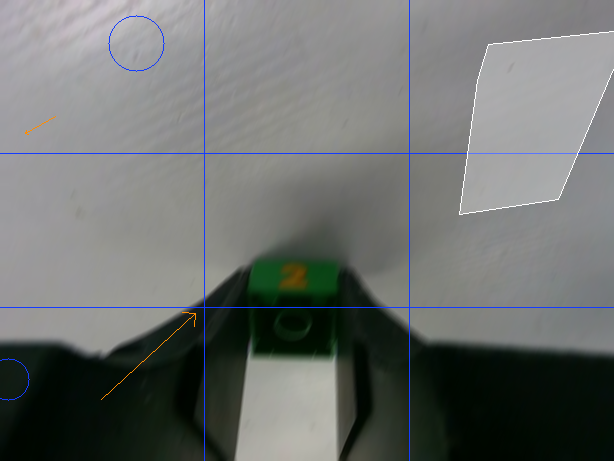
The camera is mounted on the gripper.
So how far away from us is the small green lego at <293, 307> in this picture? approx. 12.9 cm
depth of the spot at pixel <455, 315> approx. 15.7 cm
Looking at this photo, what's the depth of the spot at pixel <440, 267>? approx. 14.5 cm
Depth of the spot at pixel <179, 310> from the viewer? approx. 16.3 cm
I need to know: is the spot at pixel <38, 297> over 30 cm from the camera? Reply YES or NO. NO
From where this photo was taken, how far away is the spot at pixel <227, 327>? approx. 10.2 cm
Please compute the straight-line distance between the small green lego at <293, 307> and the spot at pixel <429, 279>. approx. 5.7 cm
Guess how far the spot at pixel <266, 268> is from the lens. approx. 13.9 cm
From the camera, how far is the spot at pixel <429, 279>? approx. 14.8 cm
